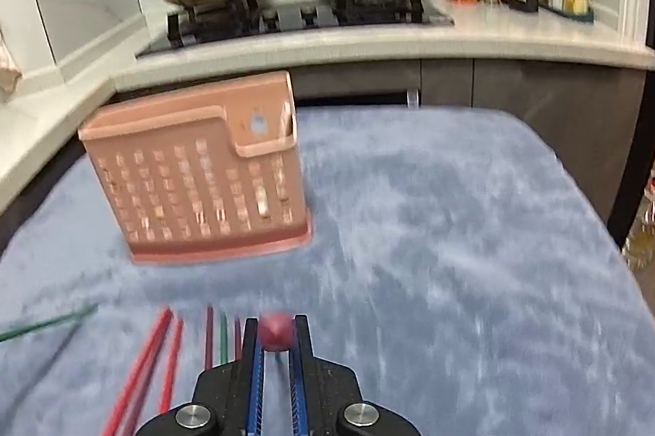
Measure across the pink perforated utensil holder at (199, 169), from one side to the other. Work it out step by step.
True size ≈ 16.3 cm
Opposite edges: (181, 89), (209, 260)
Size in the image = √((209 - 181)² + (260 - 89)²) = 173 px
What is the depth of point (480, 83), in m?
0.828
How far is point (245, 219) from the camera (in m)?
0.385
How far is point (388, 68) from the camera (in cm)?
83.5
